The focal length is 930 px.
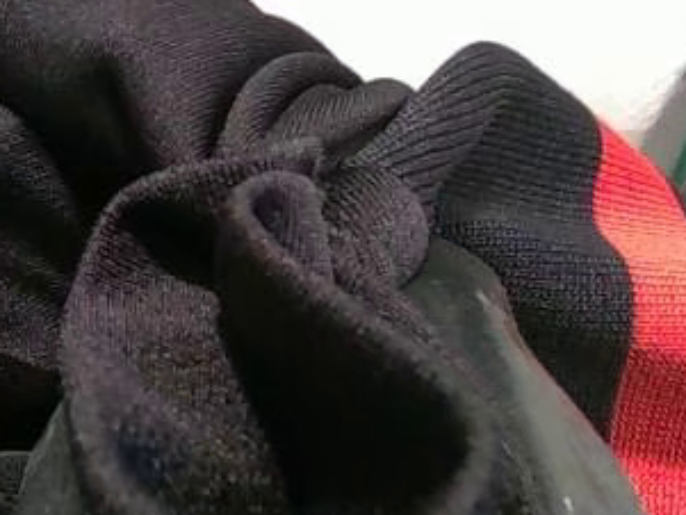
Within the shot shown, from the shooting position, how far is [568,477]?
6.5 cm

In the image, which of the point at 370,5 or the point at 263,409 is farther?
the point at 370,5

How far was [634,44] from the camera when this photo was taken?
34.1 centimetres

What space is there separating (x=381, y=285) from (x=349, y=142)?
2.3 cm

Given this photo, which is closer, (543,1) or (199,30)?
(199,30)

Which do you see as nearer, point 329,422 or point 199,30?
point 329,422

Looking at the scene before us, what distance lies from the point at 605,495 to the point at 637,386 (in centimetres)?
4.3

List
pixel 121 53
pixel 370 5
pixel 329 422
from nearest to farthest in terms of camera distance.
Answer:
pixel 329 422
pixel 121 53
pixel 370 5

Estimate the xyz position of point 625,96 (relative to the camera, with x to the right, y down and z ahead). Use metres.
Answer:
(0.103, -0.060, 0.353)

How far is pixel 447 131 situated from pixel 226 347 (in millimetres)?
38

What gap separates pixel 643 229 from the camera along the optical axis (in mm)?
113

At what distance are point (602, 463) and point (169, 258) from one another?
1.37 inches

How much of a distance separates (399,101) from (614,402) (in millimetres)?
41

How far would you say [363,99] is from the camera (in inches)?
3.71

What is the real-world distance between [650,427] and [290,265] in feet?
0.199

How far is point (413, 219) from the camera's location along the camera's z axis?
86mm

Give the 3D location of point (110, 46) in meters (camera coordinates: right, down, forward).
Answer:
(-0.023, -0.021, 0.089)

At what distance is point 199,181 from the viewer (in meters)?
0.073

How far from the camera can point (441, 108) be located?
0.093 m

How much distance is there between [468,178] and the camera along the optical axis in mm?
98

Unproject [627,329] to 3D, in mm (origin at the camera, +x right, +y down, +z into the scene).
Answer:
(30, 7, 106)

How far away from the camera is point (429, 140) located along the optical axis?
3.61 inches

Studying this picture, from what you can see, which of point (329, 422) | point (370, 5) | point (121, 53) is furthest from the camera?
point (370, 5)
